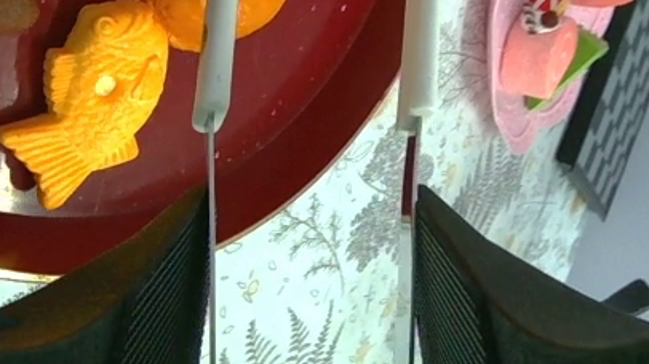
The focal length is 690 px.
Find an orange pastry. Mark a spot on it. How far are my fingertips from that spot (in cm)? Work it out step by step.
Where the fingertips would meet: at (312, 192), depth ≈ 14.9 cm
Orange pastry: at (106, 74), depth ≈ 18.9 cm
Ahead = object depth - fingertip depth = 18.9 - 14.9 = 4.0 cm
Right of the fingertips ≈ -5.8 cm
Down from the fingertips ≈ -2.8 cm
Distance = √(ahead² + right² + down²) = √(4.0² + (-5.8)² + (-2.8)²) = 7.6 cm
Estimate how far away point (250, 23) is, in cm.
21.9
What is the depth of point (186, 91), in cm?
24.0
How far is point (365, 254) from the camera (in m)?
0.403
